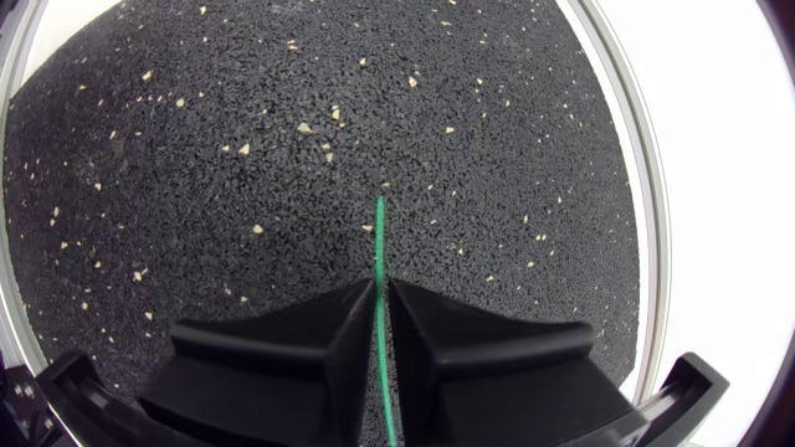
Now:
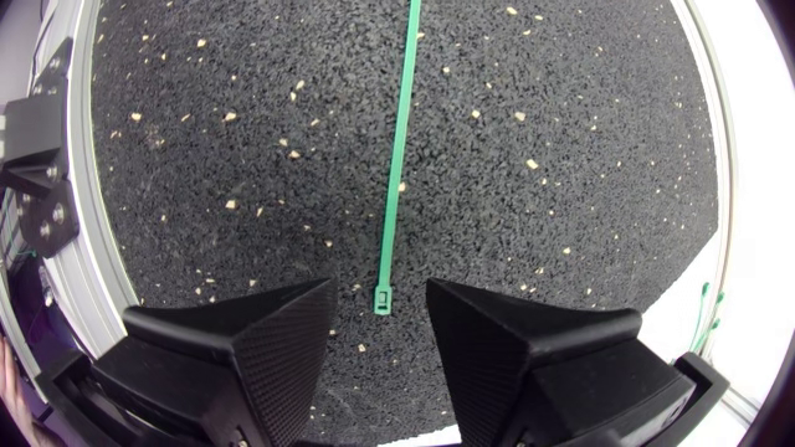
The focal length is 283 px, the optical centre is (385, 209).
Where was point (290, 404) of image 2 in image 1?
on the gripper
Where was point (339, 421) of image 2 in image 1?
out of view
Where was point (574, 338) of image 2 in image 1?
on the gripper
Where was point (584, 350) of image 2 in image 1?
on the gripper
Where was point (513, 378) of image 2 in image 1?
on the gripper
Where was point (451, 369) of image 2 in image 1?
on the gripper
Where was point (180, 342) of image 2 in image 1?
on the gripper
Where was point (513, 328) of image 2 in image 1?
on the gripper
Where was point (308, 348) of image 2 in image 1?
on the gripper
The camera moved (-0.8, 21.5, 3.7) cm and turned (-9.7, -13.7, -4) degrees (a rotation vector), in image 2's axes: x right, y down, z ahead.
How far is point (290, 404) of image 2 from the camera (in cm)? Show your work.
Match in image 1: it moves with the camera, so can't triangulate
Depth by eye ~ 6.7 cm
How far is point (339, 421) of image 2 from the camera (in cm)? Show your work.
Match in image 1: out of view, so can't triangulate
Depth by eye ~ 15.2 cm
